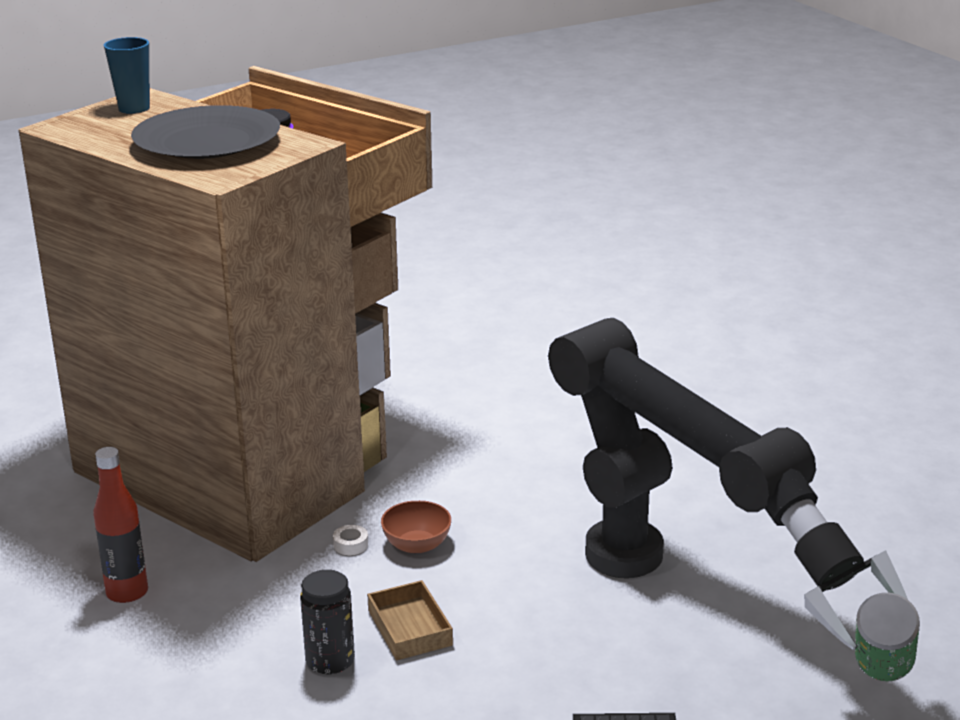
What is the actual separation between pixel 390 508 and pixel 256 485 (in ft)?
0.701

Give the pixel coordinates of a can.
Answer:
(886, 636)

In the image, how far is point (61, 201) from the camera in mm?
2216

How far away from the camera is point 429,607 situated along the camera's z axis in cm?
215.7

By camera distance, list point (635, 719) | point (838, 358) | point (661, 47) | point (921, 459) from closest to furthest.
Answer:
point (635, 719)
point (921, 459)
point (838, 358)
point (661, 47)

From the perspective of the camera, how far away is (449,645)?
2090mm

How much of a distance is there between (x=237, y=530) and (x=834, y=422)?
1023 millimetres

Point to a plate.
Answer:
[205, 131]

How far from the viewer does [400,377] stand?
275.6 centimetres

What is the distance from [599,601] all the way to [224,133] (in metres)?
0.848

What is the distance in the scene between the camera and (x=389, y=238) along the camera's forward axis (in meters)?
2.333

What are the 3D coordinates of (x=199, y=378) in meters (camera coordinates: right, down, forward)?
(-0.395, 0.026, 2.171)

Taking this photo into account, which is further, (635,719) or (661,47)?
(661,47)

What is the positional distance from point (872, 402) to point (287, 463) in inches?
41.02

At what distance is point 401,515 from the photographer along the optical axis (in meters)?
2.325

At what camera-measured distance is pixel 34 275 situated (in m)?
3.151

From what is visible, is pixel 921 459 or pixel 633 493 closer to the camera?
pixel 633 493

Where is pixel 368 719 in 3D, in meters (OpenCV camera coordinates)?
(-0.142, 0.458, 1.964)

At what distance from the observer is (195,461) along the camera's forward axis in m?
2.258
